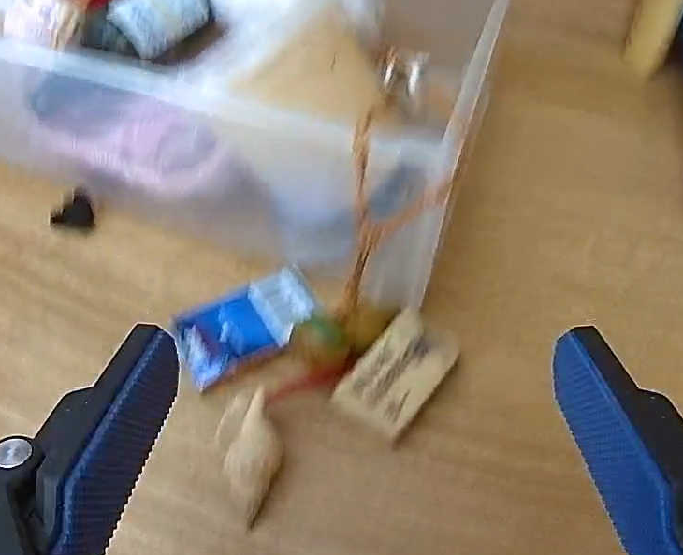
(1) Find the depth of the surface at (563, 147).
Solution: The camera is 268 mm from the surface at (563, 147).
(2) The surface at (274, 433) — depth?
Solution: It's about 171 mm away.
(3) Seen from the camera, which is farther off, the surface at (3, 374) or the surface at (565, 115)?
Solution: The farther one is the surface at (565, 115).
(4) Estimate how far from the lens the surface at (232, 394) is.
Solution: Somewhere near 183 mm.
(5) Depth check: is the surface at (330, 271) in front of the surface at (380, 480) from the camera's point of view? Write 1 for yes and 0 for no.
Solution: 0
